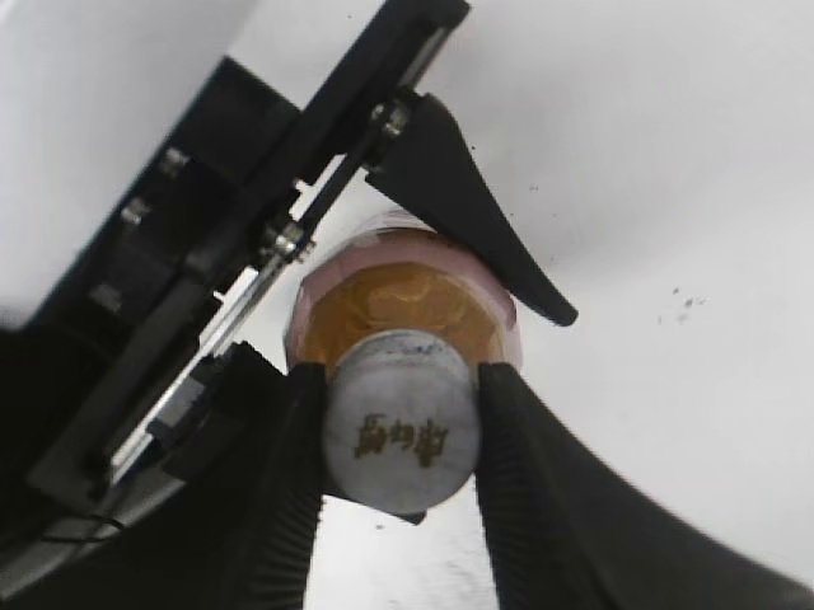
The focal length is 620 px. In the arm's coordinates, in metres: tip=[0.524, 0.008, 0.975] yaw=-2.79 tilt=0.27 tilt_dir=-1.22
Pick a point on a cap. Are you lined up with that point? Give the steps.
Cap: pixel (398, 436)
Spot straight below the gripper: (404, 412)
Gap right in the image ≈ -0.002 m
Gap up in the image ≈ 0.002 m
Image right, in the arm's axes = (cos(yaw), sin(yaw)) = (cos(-2.79), sin(-2.79)) = (-0.939, -0.344)
Image up, in the arm's axes = (-sin(yaw), cos(yaw)) = (0.344, -0.939)
Move = gap right × image right + gap up × image up = -0.002 × (-0.939, -0.344) + 0.002 × (0.344, -0.939) = (0.003, -0.001) m
Goal = tip + move = (0.524, 0.008) + (0.003, -0.001) = (0.527, 0.007) m
Length of the move = √(0.003² + (-0.001)²) = 0.003 m
Lined up (within 0.02 m)? 0.003 < 0.02, so yes
